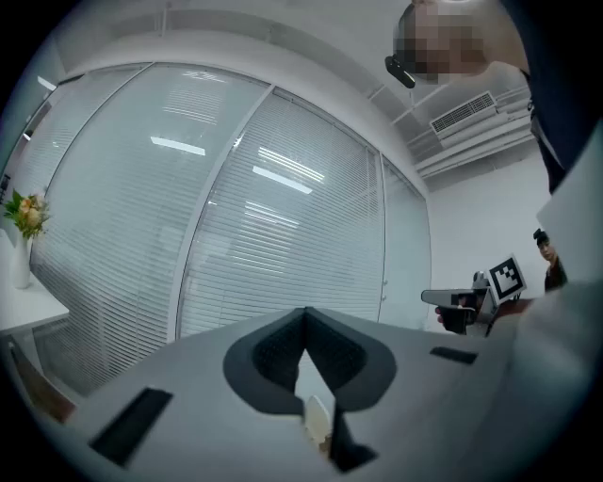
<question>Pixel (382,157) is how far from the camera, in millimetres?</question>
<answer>Its depth is about 1088 millimetres.</answer>
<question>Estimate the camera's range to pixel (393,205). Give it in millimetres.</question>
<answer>That's 1057 millimetres.</answer>
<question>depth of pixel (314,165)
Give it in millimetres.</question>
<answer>The camera is 712 millimetres from pixel (314,165).</answer>
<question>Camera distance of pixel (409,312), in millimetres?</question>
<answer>The depth is 1010 millimetres.</answer>
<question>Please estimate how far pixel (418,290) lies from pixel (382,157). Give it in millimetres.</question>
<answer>Approximately 1327 millimetres.</answer>
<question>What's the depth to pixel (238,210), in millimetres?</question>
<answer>Roughly 509 millimetres from the viewpoint.</answer>
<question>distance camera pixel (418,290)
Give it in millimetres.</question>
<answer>1138 millimetres or so.</answer>
